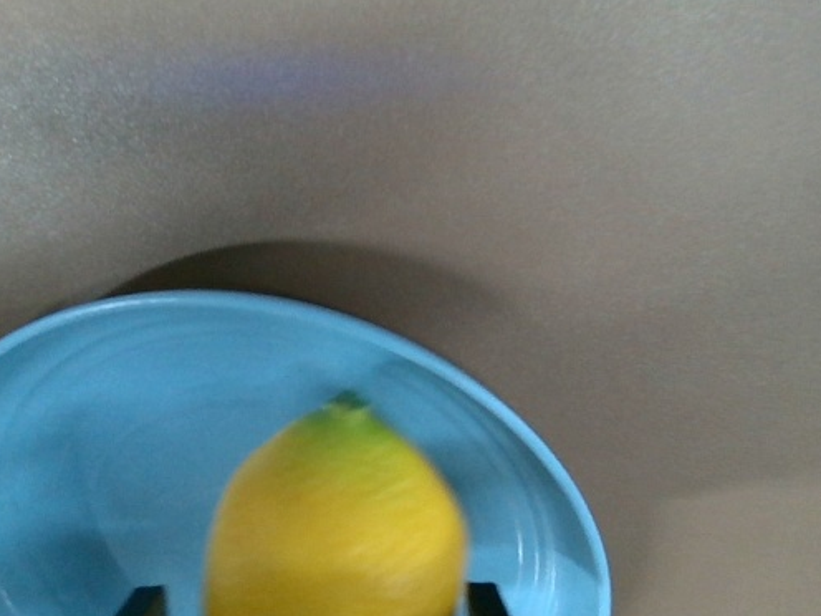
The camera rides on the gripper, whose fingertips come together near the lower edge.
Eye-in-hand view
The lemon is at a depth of 5 in.
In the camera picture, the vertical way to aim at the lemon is up.
